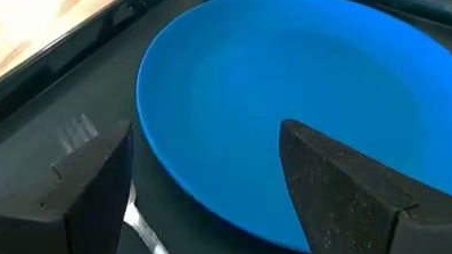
The plate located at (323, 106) lies to the gripper's right.
Measured along the approach axis, the fingertips are short of the plate by 6.1 inches.
